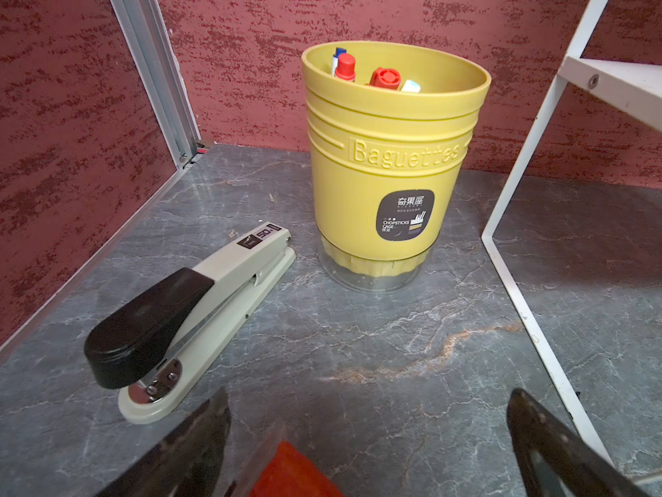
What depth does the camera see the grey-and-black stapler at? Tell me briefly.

Roughly 15.0 centimeters.

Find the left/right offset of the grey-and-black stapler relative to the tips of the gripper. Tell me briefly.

It comes to 11.7 centimeters left.

